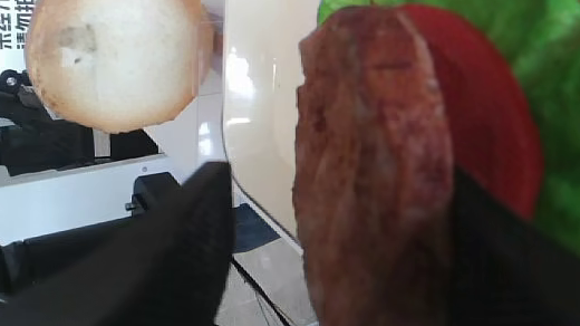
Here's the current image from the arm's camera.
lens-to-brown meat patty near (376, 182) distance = 0.108 m
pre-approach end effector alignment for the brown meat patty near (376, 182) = Right 0.010 m, up 0.011 m
